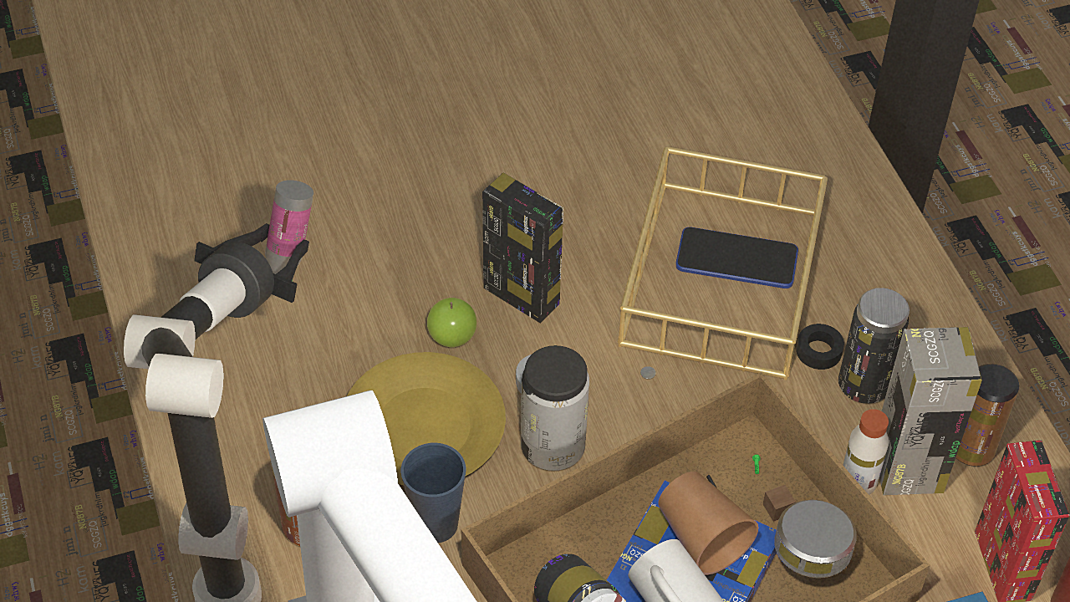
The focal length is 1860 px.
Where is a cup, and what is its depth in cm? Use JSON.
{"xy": [706, 522], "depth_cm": 195.7}
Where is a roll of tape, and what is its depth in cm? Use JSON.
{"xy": [816, 356], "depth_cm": 221.3}
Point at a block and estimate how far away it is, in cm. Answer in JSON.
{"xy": [777, 501], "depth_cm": 207.3}
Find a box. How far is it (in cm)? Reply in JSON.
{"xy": [1021, 522], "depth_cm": 193.0}
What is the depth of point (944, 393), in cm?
196.3
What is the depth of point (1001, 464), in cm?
197.2
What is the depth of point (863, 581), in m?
2.039
